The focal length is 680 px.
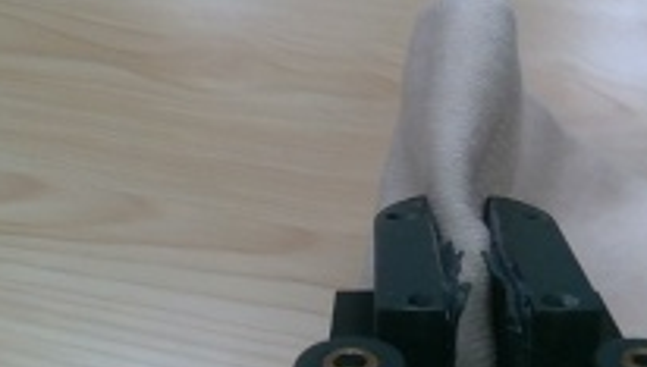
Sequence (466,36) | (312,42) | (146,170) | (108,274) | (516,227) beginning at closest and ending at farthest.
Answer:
(516,227) → (466,36) → (108,274) → (146,170) → (312,42)

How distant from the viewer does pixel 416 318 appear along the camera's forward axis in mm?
75

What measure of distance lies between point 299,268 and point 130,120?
8.0 cm

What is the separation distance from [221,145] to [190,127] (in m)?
0.014

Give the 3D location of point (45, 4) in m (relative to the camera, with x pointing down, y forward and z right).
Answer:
(-0.064, 0.263, -0.099)

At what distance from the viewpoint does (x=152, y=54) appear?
237 mm

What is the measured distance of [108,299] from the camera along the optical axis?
0.182 metres

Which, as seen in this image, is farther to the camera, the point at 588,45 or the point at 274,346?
the point at 588,45

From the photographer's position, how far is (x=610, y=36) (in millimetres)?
208

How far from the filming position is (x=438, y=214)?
10.4 cm

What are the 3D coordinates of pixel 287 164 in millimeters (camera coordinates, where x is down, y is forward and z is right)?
(-5, 199, -10)

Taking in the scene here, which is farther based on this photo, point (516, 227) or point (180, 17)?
point (180, 17)

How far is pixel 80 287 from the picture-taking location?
186 mm

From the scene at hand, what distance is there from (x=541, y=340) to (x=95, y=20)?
22.1cm

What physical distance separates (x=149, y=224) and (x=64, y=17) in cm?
10.3

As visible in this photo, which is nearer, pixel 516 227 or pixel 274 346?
pixel 516 227

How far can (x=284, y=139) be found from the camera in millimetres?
206

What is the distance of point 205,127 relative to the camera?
214 millimetres

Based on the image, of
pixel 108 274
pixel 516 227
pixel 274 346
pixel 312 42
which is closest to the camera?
pixel 516 227

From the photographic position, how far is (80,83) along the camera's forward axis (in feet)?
0.770

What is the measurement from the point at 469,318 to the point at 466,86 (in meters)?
0.049

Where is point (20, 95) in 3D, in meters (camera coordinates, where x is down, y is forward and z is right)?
(-0.028, 0.235, -0.097)

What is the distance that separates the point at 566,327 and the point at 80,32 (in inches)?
8.69
